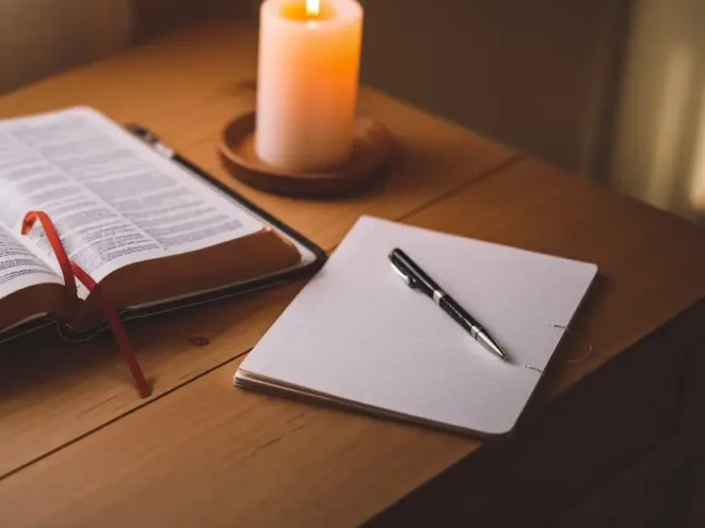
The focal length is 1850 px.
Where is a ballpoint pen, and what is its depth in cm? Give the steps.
Location: (443, 300)
Opposite edges: (390, 253), (510, 361)
Size in pixels = sqrt((510 - 390)**2 + (361 - 253)**2) = 161 px
True size ~ 9.0 cm
Depth = focal length * true size / size in pixels = 1850 * 9.0 / 161 = 103.4 cm
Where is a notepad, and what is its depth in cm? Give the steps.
Location: (416, 335)
Opposite edges: (249, 354), (576, 308)
Size in pixels = sqrt((576 - 249)**2 + (354 - 308)**2) = 330 px
True size ~ 18.1 cm
Depth = focal length * true size / size in pixels = 1850 * 18.1 / 330 = 101.5 cm
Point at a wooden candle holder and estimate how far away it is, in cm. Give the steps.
Location: (299, 181)
Opposite edges: (220, 158), (386, 162)
Size in pixels = sqrt((386 - 220)**2 + (162 - 158)**2) = 166 px
True size ~ 10.5 cm
Depth = focal length * true size / size in pixels = 1850 * 10.5 / 166 = 117.0 cm
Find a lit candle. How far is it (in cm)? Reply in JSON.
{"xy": [306, 79], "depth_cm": 114.4}
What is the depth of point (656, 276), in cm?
106.8
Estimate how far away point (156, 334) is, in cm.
103.6
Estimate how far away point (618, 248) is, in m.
1.098
